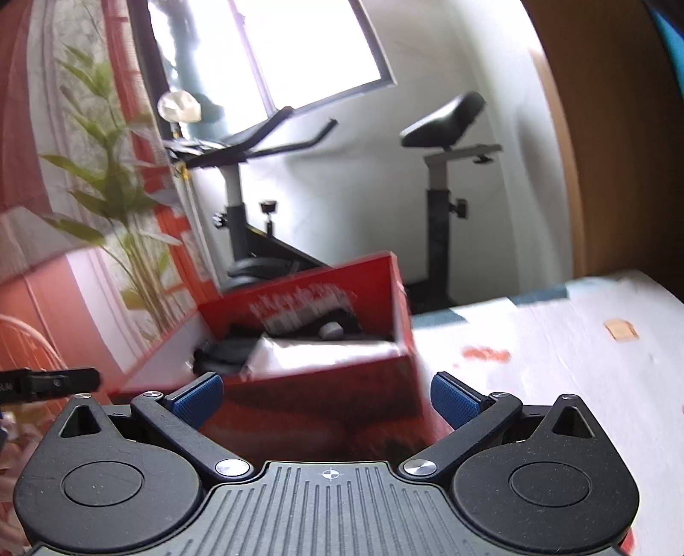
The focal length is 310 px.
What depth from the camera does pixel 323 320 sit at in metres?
0.457

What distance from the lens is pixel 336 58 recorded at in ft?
3.378

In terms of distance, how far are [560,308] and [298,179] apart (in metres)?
1.016

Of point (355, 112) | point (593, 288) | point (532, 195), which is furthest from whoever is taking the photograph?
point (355, 112)

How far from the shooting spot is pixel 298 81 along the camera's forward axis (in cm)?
112.3

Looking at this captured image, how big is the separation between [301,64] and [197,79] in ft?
1.922

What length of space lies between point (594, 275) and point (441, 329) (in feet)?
1.038

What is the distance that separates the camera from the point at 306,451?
0.815ft

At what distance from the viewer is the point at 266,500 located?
0.048 m

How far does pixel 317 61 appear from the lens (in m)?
1.058

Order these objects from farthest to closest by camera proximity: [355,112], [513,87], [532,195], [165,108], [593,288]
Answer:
[165,108], [355,112], [532,195], [513,87], [593,288]

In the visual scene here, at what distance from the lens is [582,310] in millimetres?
347

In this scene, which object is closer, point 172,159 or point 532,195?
point 532,195

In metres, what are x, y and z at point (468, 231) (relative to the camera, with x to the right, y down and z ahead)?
(0.507, -0.241, 1.058)

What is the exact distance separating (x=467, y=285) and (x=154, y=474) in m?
1.229

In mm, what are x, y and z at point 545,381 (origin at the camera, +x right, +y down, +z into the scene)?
(233, 89, 277)

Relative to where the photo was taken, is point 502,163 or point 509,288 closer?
point 502,163

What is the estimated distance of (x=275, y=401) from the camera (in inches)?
9.09

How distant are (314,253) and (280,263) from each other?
29.6 centimetres

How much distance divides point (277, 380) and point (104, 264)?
2.006ft

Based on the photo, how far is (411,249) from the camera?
1146mm

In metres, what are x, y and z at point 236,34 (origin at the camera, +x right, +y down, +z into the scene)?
(-0.429, -1.244, 1.080)

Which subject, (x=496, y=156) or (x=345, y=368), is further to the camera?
(x=496, y=156)
